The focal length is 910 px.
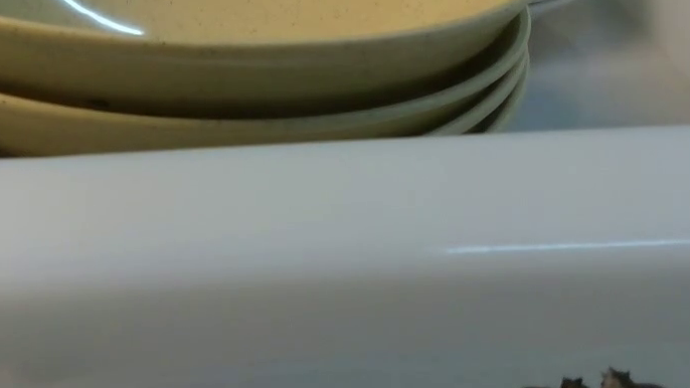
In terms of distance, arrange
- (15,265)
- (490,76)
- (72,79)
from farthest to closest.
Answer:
(490,76), (72,79), (15,265)

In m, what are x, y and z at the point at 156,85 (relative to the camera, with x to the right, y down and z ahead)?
(-0.040, -0.023, 0.189)

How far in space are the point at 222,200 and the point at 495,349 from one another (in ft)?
0.152

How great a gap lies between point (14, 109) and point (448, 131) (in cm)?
10.2

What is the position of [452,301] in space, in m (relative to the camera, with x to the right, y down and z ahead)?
(0.015, 0.015, 0.130)

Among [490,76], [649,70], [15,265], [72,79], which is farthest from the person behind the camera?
[649,70]

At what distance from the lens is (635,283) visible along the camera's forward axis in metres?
0.131

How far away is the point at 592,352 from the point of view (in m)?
0.152

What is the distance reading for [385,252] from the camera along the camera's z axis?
0.416 ft

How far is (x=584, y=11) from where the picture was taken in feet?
1.651

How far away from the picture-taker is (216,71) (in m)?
0.189

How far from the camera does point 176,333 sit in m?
0.129

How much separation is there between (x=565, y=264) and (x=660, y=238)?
0.045ft

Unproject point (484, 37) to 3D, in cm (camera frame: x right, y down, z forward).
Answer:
(3.2, -3.7, 22.0)

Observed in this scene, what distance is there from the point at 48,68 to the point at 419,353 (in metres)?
0.102

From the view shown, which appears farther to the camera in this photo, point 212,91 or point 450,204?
point 212,91

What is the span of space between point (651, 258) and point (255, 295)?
2.14 inches

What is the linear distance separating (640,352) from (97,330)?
8.6 centimetres

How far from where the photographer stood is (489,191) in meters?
0.136

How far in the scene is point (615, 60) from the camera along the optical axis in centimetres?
46.2

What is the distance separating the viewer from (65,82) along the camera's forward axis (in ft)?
0.619

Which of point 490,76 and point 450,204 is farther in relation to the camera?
point 490,76
